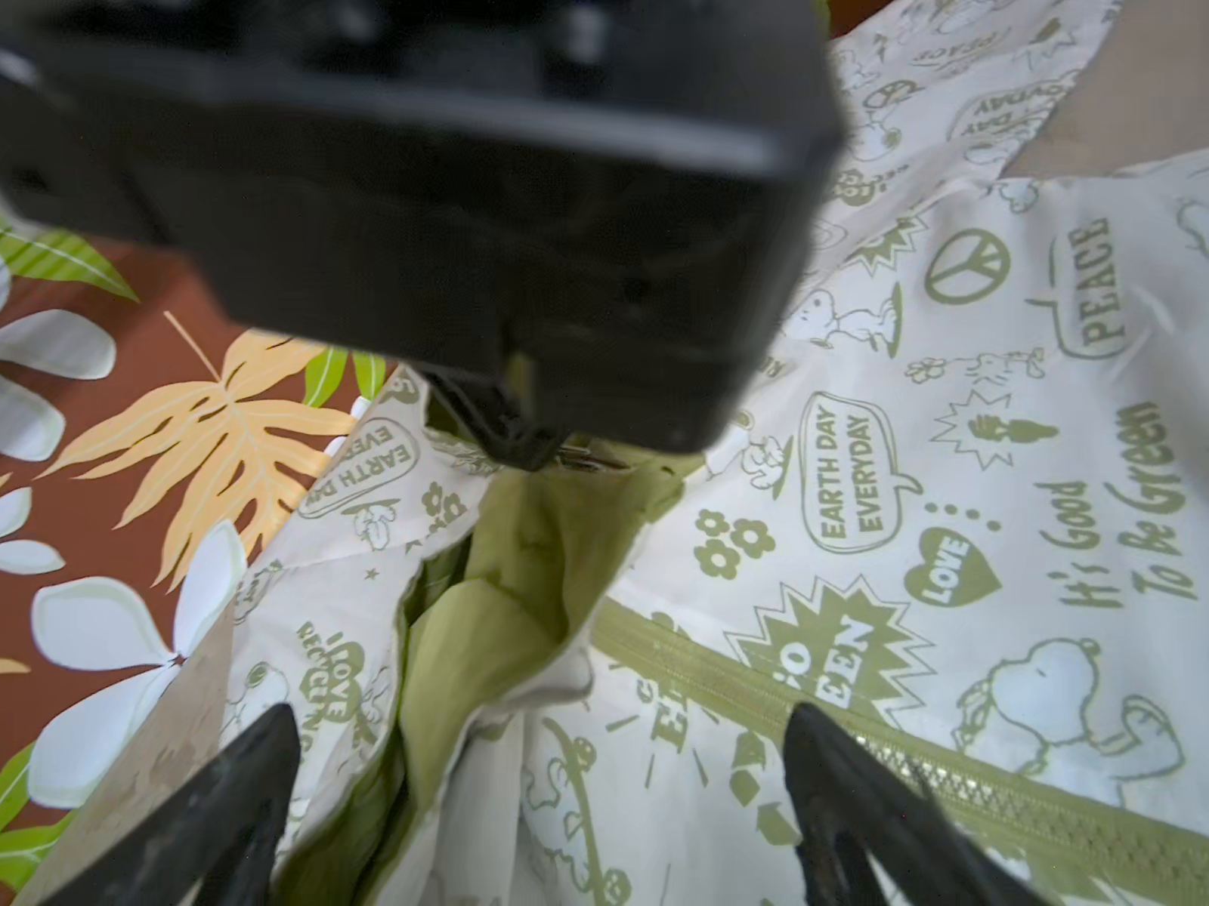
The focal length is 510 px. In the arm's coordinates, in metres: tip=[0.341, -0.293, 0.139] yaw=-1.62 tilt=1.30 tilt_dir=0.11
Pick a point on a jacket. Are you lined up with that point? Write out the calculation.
Jacket: pixel (995, 469)
Going straight down, the gripper lands at: (726, 847)
Offset right in the image ~ 0.129 m
Offset up in the image ~ 0.099 m
Image right, in the arm's axes = (cos(yaw), sin(yaw)) = (cos(-1.62), sin(-1.62)) = (-0.049, -0.999)
Image up, in the arm's axes = (-sin(yaw), cos(yaw)) = (0.999, -0.049)
Move = offset right * image right + offset up * image up = 0.129 * (-0.049, -0.999) + 0.099 * (0.999, -0.049) = (0.093, -0.134) m
New position = tip + move = (0.341, -0.293) + (0.093, -0.134) = (0.434, -0.427) m
Length of the move = sqrt(0.093**2 + (-0.134)**2) = 0.163 m
Lined up (within 0.02 m)? 0.163 >= 0.02, so no
